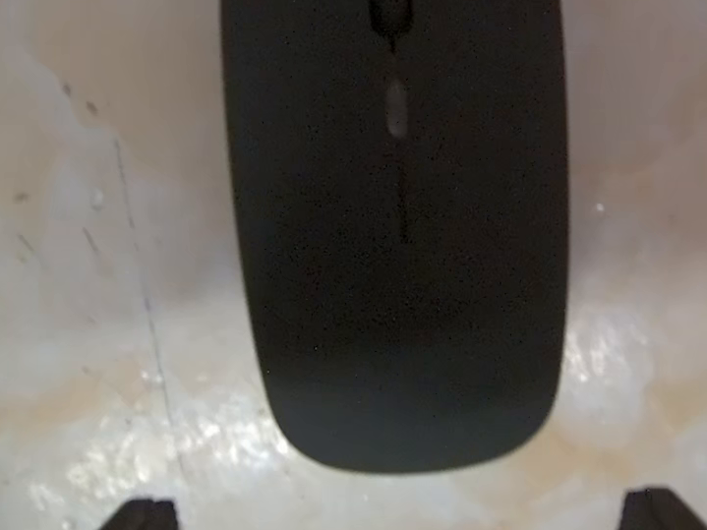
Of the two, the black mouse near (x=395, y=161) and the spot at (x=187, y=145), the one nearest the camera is the black mouse near (x=395, y=161).
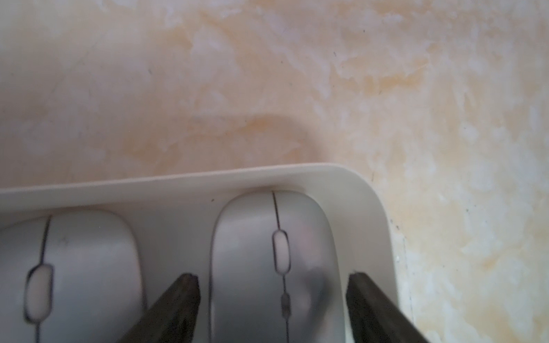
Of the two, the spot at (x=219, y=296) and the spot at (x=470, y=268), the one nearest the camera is the spot at (x=219, y=296).
